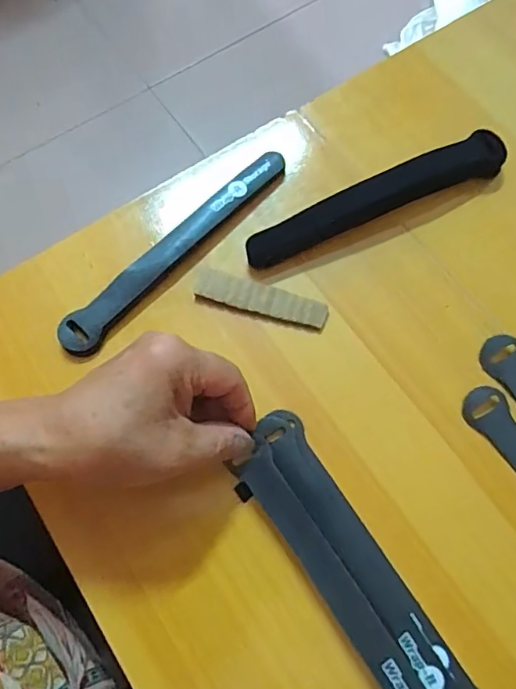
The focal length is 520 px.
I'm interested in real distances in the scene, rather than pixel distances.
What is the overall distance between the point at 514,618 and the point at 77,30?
1.561 metres

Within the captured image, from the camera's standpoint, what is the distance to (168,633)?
27.9 cm

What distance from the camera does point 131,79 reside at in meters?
1.485

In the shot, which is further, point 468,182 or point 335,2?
point 335,2

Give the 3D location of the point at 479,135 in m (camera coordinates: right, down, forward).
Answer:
(0.157, -0.148, 0.365)

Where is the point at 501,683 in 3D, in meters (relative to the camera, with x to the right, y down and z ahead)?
(0.127, 0.177, 0.273)

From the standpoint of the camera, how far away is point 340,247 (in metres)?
0.355

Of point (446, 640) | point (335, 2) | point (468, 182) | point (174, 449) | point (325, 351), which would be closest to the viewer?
point (174, 449)

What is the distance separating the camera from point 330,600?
283mm

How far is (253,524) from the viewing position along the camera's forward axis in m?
0.297

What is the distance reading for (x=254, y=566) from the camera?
0.951 ft

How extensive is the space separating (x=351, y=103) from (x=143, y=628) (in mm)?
381

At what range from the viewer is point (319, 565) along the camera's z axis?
0.290m

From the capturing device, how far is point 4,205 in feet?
3.436

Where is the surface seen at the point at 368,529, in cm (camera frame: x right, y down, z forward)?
(6.4, 10.7, 30.1)

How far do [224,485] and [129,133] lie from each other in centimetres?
97.8

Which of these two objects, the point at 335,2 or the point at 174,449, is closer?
the point at 174,449

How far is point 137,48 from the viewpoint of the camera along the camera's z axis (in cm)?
146.4

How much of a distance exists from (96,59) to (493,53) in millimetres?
1297

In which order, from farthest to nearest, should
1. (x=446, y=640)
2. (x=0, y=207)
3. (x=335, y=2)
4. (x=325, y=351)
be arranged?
(x=335, y=2)
(x=0, y=207)
(x=325, y=351)
(x=446, y=640)

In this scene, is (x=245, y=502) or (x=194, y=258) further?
(x=194, y=258)

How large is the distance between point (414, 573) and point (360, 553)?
3.2 cm

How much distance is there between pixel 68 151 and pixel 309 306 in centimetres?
91.3
